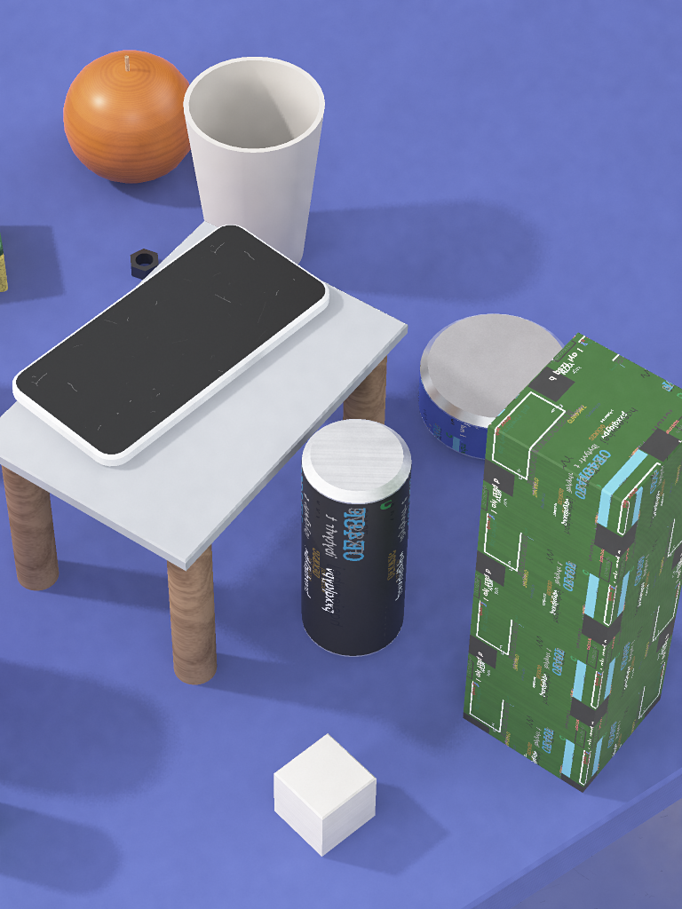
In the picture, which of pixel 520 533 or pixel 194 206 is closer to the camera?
pixel 520 533

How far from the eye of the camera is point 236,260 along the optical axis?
4.361 feet

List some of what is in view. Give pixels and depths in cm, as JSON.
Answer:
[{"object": "nut", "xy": [143, 258], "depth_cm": 150.0}, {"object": "box", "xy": [577, 561], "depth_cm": 114.7}]

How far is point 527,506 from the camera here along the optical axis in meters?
1.145

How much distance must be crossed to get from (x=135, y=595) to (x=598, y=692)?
0.272 metres

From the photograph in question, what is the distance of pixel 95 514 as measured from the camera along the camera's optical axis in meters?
1.235

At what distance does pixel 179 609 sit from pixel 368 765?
12.4 centimetres

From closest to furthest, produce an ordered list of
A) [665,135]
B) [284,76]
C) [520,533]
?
[520,533] < [284,76] < [665,135]

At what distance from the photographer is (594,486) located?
43.44 inches

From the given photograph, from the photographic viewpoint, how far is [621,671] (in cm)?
121.9

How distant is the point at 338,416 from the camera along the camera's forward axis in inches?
56.23

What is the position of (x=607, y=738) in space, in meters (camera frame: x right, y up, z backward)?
(0.131, -0.139, -1.259)

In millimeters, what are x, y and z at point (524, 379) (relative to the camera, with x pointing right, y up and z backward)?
(100, 41, -1401)

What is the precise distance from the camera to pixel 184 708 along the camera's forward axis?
1.301 meters

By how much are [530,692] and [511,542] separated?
105 mm

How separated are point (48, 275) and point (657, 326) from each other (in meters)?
0.355

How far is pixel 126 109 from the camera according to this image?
4.889 ft

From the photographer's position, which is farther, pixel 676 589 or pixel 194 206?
pixel 194 206
